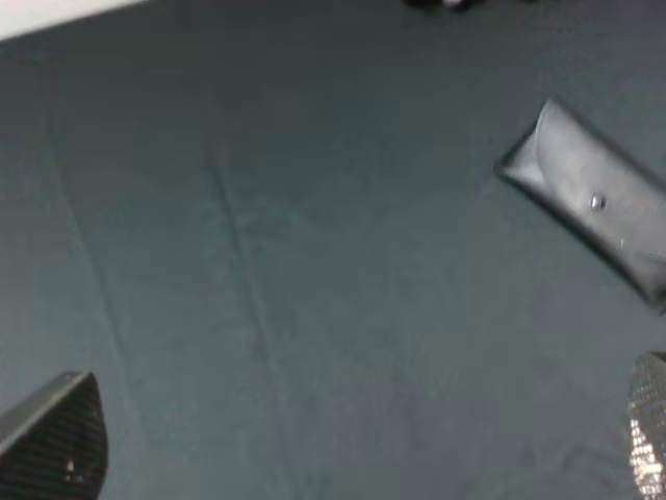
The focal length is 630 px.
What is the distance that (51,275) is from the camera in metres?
0.487

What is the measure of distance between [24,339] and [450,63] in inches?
15.74

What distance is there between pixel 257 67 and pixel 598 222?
306 millimetres

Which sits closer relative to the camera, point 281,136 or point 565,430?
point 565,430

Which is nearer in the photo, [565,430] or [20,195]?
[565,430]

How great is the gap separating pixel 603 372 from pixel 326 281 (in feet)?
0.658

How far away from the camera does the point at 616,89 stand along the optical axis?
0.513 m

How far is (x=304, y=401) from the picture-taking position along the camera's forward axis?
435 mm

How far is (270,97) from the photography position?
53.5 cm

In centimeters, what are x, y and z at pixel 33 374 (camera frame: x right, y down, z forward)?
(-21.9, 8.6, 45.7)

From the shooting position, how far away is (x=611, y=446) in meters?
0.411

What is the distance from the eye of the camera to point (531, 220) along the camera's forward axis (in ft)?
1.560

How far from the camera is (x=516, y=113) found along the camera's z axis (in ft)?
1.678

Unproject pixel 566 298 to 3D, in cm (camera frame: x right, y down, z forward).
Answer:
(16.2, 3.2, 45.1)

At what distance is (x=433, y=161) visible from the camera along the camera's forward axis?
50.0 centimetres

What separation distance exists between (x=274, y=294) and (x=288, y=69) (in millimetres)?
204

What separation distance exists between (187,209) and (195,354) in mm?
117

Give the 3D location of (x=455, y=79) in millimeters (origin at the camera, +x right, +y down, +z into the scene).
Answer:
(97, -145, 528)

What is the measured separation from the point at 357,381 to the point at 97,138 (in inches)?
11.79

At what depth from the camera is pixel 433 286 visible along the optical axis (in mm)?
461
